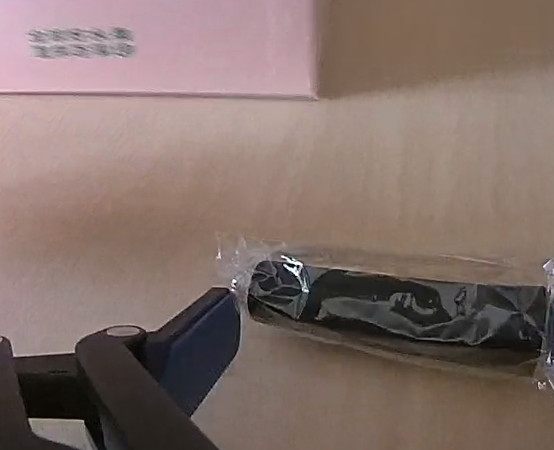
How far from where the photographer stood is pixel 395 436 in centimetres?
14.9

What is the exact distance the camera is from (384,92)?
25.7 cm

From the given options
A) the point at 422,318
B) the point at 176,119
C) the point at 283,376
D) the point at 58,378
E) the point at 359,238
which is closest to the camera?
the point at 58,378

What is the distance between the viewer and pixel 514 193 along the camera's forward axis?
207 mm

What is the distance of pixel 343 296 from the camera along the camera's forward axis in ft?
0.43

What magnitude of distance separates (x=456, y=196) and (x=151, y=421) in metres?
0.16

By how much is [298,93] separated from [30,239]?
0.396ft

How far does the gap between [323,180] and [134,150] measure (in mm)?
75

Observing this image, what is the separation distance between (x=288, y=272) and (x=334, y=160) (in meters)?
0.10

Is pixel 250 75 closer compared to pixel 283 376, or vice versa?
pixel 283 376

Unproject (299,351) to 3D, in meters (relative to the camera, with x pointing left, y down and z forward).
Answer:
(-0.006, 0.035, 0.171)

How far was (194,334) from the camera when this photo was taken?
0.11 m

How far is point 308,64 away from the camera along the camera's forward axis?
242 mm

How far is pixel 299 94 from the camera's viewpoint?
25.2cm

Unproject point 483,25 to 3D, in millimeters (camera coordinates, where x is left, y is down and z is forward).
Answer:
(-104, -101, 295)

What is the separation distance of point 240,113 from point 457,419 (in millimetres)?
150

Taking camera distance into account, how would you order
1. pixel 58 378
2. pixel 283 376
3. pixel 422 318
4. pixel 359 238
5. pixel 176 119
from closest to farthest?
pixel 58 378 < pixel 422 318 < pixel 283 376 < pixel 359 238 < pixel 176 119

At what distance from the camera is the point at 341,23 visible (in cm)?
30.3

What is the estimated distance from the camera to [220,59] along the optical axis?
0.801ft

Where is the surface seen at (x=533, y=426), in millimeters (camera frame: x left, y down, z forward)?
(-63, 53, 146)

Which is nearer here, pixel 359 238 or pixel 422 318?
pixel 422 318
